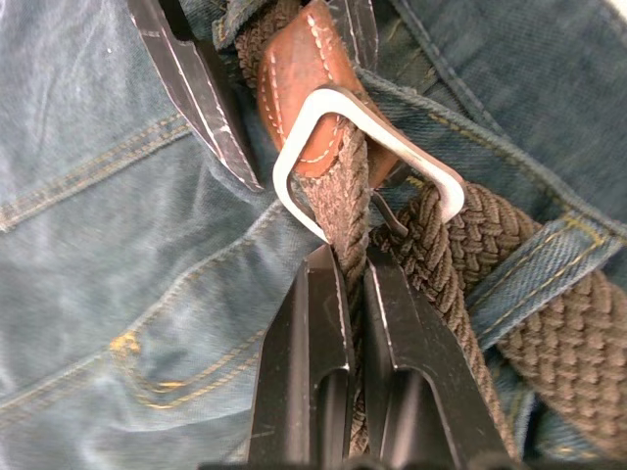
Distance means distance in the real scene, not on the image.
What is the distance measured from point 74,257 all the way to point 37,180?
4.9 centimetres

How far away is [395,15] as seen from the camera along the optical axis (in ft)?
0.414

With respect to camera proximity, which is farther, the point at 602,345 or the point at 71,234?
the point at 71,234

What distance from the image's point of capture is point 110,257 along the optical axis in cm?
18.8

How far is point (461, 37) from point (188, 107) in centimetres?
9.2

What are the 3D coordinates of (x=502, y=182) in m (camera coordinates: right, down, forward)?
(0.055, -0.015, 0.115)

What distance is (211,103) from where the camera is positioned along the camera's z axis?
12.8 centimetres

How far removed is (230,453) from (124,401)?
0.059 meters

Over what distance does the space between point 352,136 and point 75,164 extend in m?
0.173

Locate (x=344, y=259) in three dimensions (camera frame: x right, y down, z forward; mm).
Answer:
(6, 5, 80)

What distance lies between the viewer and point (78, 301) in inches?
7.66

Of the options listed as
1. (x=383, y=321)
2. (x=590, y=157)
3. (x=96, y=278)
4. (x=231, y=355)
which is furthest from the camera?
(x=96, y=278)

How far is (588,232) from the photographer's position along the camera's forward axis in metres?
0.092

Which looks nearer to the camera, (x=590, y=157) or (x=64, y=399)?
(x=590, y=157)

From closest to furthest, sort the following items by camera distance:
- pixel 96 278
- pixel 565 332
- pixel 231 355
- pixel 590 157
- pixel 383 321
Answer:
pixel 383 321 < pixel 565 332 < pixel 590 157 < pixel 231 355 < pixel 96 278

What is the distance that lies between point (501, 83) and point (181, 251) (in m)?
0.138

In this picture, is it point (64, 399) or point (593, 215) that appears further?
point (64, 399)

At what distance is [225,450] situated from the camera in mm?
161

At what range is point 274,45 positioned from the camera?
10.4cm

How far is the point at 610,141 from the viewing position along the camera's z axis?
114 mm

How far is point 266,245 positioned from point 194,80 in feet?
0.205

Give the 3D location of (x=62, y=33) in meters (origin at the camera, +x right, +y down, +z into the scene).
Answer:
(-0.133, -0.105, 0.203)

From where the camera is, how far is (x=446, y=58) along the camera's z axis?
12.3cm
